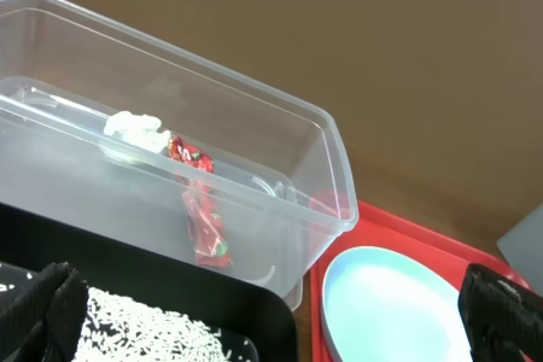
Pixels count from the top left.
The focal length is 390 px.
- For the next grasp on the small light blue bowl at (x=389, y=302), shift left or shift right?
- Hmm, right.
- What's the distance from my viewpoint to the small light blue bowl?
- 358 mm or so.
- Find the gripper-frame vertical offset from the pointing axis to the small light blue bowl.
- 214 mm down in the tool frame.
